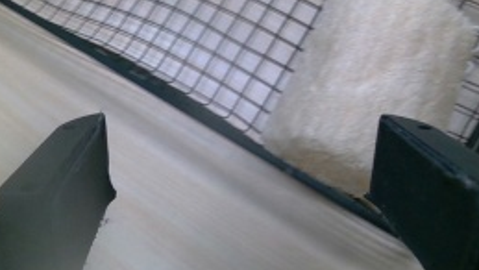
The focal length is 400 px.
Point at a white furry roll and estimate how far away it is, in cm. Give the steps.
Position in the image: (383, 58)
Opposite edges: (304, 52), (448, 118)
Size in pixels = sqrt((448 - 304)**2 + (118 - 52)**2) = 158 px
True size ~ 5.7 cm
Depth = focal length * true size / size in pixels = 400 * 5.7 / 158 = 14.4 cm
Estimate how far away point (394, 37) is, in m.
0.146
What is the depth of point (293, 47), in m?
0.218
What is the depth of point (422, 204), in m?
0.080
